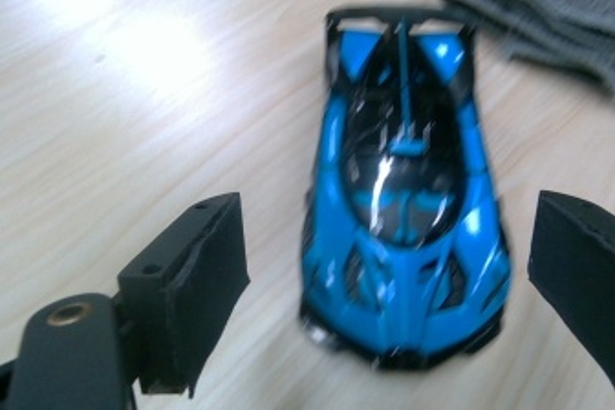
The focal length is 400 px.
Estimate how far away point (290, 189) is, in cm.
16.6
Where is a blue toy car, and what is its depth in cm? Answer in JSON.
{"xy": [407, 268], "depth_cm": 12.2}
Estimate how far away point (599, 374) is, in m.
0.128
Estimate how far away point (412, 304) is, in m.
0.118
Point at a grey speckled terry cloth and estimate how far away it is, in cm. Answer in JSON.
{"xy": [588, 21], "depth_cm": 18.6}
